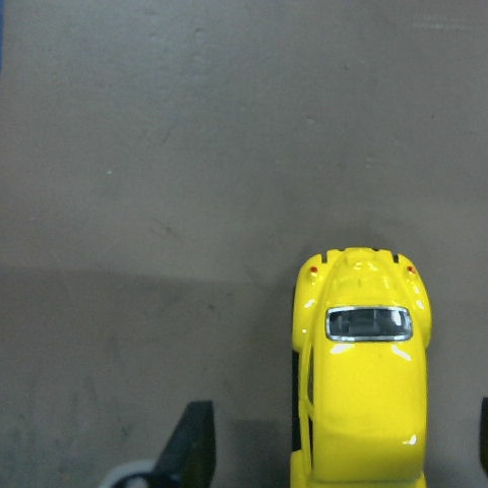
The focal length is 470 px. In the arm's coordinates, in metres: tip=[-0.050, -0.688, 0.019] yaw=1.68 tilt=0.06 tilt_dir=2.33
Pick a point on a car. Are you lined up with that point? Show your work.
Car: at (361, 305)
Where the gripper would land: (346, 417)
Gap right in the image ≈ 0.004 m
Gap up in the image ≈ 0.040 m
Image right, in the arm's axes = (cos(yaw), sin(yaw)) = (cos(1.68), sin(1.68)) = (-0.109, 0.994)
Image up, in the arm's axes = (-sin(yaw), cos(yaw)) = (-0.994, -0.109)
Move = gap right × image right + gap up × image up = 0.004 × (-0.109, 0.994) + 0.040 × (-0.994, -0.109) = (-0.040, 0.000) m
Goal = tip + move = (-0.050, -0.688) + (-0.040, 0.000) = (-0.090, -0.688) m
Distance to move = √((-0.040)² + 0.000²) = 0.040 m
Lined up (within 0.02 m)? 0.040 ≥ 0.02, so no
